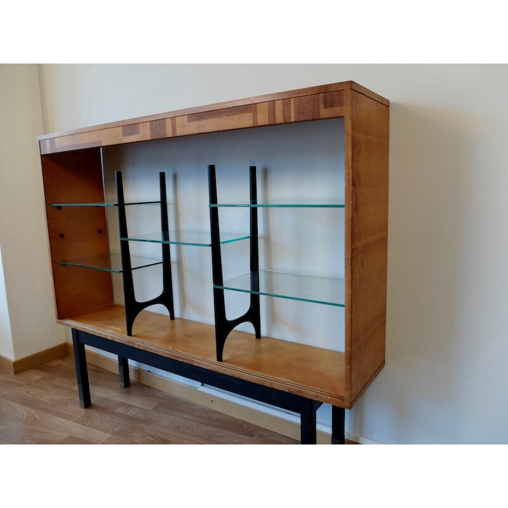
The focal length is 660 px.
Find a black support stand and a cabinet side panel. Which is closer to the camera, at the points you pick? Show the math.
Black support stand: at (192, 374), depth ≈ 224.8 cm
Cabinet side panel: at (366, 240), depth ≈ 190.5 cm
Comparison: 190.5 < 224.8
Closer: cabinet side panel
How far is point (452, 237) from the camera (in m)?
1.965
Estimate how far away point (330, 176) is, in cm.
212.8
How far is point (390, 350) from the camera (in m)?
2.130
